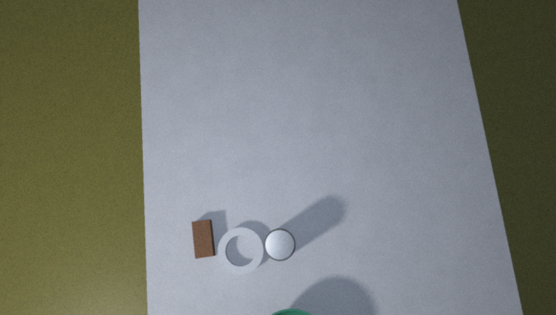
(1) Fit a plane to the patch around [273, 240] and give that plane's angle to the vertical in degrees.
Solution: 90°
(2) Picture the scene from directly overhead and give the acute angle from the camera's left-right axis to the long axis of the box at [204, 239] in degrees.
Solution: 82°
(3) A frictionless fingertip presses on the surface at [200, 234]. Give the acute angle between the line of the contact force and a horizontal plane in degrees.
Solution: 90°
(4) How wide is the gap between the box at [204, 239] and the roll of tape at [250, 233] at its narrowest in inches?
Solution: 0.4 in
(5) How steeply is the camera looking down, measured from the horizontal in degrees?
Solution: 78°
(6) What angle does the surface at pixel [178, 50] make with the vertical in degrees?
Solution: 90°
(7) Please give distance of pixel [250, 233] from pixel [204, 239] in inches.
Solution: 4.5 in
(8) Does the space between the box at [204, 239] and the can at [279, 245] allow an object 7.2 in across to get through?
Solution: no
